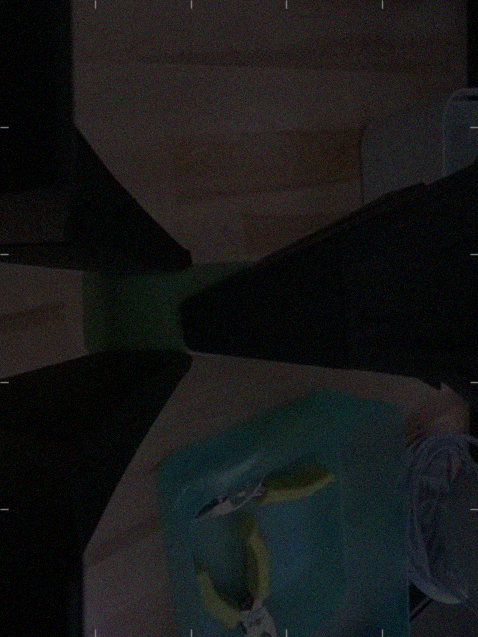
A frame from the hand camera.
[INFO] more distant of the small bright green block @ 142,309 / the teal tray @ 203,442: the teal tray
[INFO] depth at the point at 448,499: 44.3 cm
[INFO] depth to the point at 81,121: 24.1 cm
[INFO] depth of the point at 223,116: 28.6 cm
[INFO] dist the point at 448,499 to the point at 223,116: 40.3 cm
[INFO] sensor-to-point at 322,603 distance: 43.9 cm
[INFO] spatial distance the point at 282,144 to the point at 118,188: 27.4 cm
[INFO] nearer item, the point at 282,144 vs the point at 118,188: the point at 118,188
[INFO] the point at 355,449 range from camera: 39.7 cm
